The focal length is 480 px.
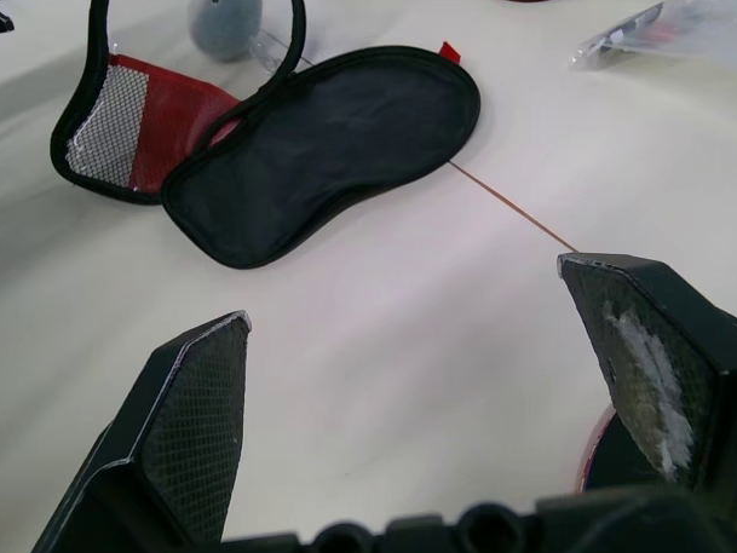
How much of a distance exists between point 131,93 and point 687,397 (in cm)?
43.8

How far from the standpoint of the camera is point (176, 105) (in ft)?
1.283

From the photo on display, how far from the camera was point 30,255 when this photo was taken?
31.1 cm

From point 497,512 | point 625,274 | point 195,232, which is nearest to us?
point 497,512

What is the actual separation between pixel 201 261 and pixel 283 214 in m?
0.065

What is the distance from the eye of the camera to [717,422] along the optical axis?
0.059m

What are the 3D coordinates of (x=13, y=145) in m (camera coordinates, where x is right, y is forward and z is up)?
(-0.281, 0.369, 0.104)

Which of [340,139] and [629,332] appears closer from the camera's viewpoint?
[629,332]

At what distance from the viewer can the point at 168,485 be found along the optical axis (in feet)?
0.205

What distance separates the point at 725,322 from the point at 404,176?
308mm

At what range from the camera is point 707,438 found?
2.39 inches

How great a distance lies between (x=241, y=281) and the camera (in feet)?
0.991

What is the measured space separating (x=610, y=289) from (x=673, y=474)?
0.029 metres

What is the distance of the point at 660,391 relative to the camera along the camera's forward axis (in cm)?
6.9

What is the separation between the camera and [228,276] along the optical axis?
0.999 feet

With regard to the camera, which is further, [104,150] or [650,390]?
[104,150]

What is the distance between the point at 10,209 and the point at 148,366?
13.77 inches

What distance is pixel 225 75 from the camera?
42.4 centimetres

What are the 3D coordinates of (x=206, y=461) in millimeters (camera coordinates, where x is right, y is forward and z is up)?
(-25, 73, -29)

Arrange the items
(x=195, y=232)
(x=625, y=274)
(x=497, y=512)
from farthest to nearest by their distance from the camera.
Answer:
(x=195, y=232), (x=625, y=274), (x=497, y=512)

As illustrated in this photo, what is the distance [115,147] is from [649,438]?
0.407 metres

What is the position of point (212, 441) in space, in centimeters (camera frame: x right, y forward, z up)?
(-2.5, 7.6, -2.7)
